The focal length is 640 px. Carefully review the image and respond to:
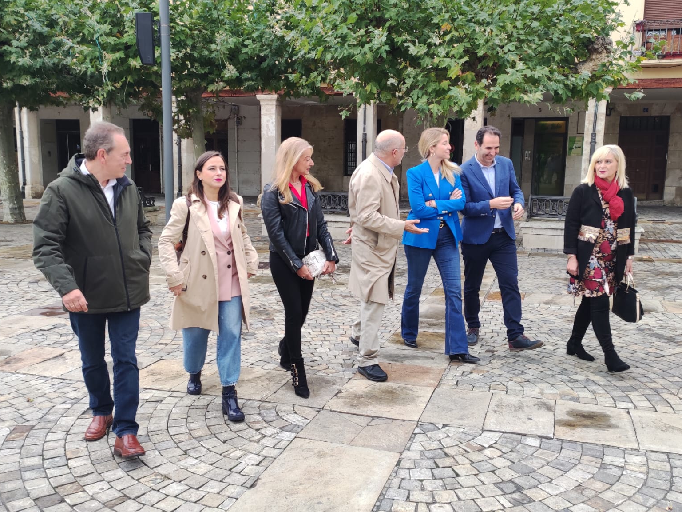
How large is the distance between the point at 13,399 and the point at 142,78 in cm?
874

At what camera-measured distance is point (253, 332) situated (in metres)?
6.06

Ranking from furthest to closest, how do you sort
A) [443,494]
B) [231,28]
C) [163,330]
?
1. [231,28]
2. [163,330]
3. [443,494]

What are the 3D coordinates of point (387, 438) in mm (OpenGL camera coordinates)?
(268, -1048, -3683)

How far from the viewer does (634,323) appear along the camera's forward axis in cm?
636

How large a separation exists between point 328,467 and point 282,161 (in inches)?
77.2

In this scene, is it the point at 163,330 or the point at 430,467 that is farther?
the point at 163,330

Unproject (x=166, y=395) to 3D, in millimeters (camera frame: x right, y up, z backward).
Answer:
(-1190, -954, -4366)

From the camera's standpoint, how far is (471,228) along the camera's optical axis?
17.4 feet

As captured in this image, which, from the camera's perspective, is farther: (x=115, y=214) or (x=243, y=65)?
(x=243, y=65)

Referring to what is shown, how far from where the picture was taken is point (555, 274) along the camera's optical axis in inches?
364

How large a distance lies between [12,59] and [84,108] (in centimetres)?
179

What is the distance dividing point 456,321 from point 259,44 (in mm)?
7590

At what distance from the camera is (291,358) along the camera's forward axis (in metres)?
4.31

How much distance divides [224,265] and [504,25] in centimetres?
620

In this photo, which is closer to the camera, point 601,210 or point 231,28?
point 601,210

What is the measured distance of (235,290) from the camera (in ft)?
13.1

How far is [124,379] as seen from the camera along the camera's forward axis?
11.4 ft

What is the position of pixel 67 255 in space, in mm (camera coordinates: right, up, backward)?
(-1420, 1, -3321)

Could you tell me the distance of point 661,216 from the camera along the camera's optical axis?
58.5 feet

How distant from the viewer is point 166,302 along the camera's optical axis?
23.9 feet

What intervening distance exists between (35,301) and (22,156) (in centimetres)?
1813

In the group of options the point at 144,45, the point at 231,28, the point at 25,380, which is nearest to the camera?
the point at 25,380
